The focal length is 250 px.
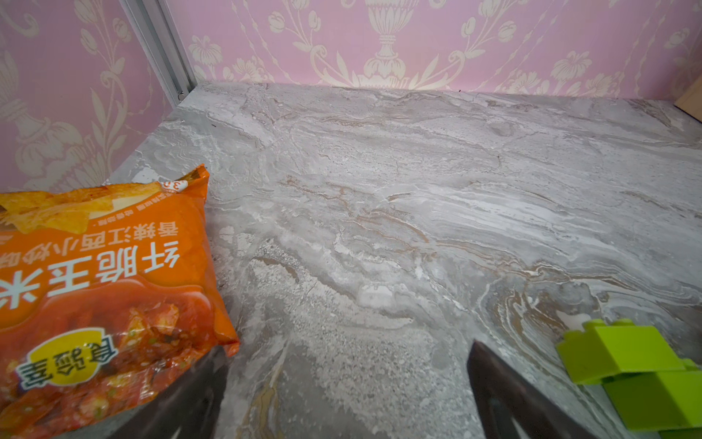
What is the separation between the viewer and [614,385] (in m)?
0.130

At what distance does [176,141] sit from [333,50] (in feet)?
0.817

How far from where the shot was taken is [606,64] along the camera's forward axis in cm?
36.8

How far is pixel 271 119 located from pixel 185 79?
0.202 m

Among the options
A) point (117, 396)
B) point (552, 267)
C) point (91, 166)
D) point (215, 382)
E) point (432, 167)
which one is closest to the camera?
point (215, 382)

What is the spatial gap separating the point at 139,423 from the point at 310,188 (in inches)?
7.22

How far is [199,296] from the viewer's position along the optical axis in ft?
0.436

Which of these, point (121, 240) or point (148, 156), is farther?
point (148, 156)

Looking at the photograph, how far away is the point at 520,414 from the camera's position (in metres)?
0.068

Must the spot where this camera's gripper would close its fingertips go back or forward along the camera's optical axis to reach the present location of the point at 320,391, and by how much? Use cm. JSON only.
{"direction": "forward", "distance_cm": 3.7}

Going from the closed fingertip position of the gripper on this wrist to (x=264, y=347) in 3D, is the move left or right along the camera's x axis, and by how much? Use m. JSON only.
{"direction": "left", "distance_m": 0.049}

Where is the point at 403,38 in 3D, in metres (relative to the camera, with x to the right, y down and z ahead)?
(0.079, -0.239, 0.355)

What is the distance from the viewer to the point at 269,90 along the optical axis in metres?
0.352

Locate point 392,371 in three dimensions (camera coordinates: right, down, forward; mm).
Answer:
(25, 82, 139)

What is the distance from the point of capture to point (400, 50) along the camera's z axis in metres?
0.366

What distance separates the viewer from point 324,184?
0.765 ft

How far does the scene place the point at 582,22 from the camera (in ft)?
1.095

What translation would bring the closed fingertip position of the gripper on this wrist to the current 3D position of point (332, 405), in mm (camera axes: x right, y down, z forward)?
(-9, 42, 33)

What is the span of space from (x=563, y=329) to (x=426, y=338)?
0.089m

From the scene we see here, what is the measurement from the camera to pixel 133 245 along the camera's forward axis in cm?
13.4

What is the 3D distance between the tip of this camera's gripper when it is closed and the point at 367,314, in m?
0.065

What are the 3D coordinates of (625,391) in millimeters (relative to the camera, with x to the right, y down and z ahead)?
(141, 84, 125)

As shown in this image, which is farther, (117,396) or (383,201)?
(383,201)

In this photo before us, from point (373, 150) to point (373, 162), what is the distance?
0.061ft

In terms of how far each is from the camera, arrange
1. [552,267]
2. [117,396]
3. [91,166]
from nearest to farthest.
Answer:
[117,396] < [552,267] < [91,166]

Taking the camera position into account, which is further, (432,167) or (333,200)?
(432,167)

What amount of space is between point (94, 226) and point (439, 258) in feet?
0.704
